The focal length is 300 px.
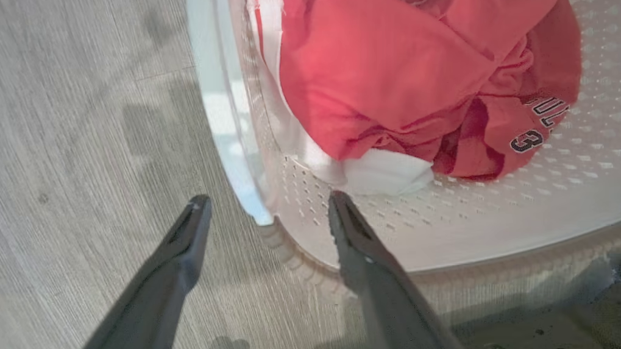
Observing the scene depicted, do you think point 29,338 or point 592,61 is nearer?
point 592,61

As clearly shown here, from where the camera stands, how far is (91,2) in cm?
22.4

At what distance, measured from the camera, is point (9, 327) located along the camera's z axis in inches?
12.09

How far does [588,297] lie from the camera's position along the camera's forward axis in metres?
0.388

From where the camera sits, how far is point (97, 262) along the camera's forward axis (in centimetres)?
30.2

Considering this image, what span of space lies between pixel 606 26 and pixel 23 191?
51.7 centimetres

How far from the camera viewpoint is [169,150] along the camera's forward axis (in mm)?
278

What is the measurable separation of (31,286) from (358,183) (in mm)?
373

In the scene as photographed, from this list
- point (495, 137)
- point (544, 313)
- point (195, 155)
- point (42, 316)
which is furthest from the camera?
point (544, 313)

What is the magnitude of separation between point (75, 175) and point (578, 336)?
0.543 metres

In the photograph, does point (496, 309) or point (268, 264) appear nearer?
point (268, 264)

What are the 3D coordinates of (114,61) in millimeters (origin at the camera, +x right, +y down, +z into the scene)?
(-174, -101, 243)

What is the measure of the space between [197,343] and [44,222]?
224mm

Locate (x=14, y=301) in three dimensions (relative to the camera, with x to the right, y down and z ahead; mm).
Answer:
(-336, 146, 298)

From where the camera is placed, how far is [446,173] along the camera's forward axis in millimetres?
231

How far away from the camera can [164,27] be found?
242 millimetres

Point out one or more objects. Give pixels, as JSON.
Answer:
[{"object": "red garment", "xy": [407, 75]}]

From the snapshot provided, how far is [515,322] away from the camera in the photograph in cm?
36.9
